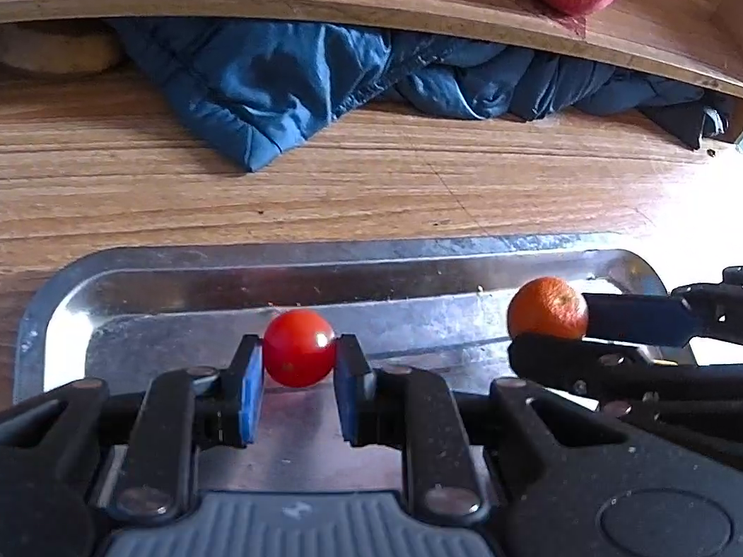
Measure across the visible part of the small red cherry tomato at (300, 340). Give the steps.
True size ≈ 2.2 cm
Endpoints: (300, 308), (300, 388)
Size in the image = 388 - 308 = 80 px
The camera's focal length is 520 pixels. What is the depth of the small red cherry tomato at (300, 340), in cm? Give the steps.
Depth = focal length × true size / size in the image = 520 × 2.2 / 80 = 14.3 cm
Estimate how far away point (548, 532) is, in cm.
5.0
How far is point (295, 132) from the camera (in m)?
0.244
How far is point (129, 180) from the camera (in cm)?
22.0
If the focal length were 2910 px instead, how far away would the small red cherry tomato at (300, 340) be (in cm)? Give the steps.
Depth = focal length × true size / size in the image = 2910 × 2.2 / 80 = 80.0 cm
